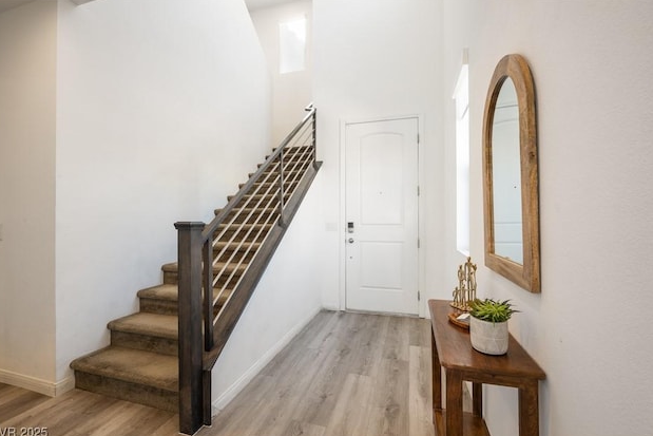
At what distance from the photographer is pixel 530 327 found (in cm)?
102

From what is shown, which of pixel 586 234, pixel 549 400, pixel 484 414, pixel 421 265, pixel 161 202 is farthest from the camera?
pixel 421 265

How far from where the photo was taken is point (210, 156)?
11.1 ft

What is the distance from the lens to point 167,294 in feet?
7.85

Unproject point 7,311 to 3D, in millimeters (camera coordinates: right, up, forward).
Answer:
(-2226, -656, 2089)

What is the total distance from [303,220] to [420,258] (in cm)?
140

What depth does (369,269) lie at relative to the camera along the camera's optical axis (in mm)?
3594

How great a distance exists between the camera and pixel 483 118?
4.94 feet

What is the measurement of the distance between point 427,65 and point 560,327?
3371mm

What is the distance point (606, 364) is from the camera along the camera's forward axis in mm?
622

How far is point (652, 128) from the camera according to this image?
509mm

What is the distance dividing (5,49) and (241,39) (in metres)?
2.48

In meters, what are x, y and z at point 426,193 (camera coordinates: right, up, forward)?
(1.13, 0.27, 3.38)

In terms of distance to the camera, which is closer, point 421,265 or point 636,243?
point 636,243

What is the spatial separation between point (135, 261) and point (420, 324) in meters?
2.78

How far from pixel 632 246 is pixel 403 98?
332cm

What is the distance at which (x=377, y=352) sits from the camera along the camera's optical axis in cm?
255

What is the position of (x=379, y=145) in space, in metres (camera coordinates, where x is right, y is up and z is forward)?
(0.63, 0.87, 3.59)

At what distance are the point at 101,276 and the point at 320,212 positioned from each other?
87.7 inches

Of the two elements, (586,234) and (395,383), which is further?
(395,383)

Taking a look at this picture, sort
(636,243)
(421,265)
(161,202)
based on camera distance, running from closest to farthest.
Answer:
(636,243), (161,202), (421,265)

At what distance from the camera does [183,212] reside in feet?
9.77

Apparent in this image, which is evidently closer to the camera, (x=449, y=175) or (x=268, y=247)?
(x=268, y=247)
